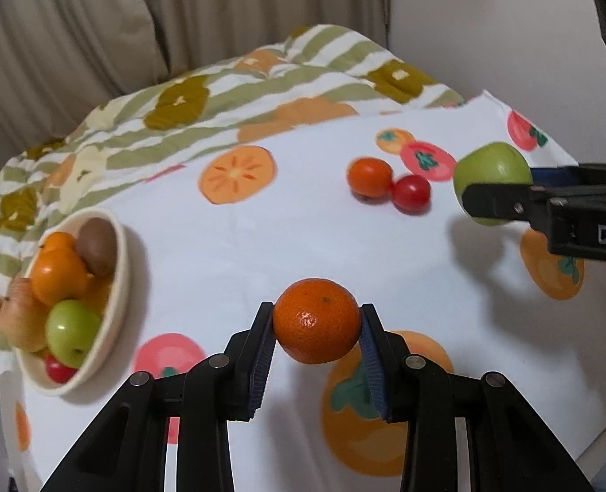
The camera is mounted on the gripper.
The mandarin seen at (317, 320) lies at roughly 98 mm from the camera.
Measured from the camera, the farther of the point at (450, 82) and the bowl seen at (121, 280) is the point at (450, 82).
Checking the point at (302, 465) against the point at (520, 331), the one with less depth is the point at (302, 465).
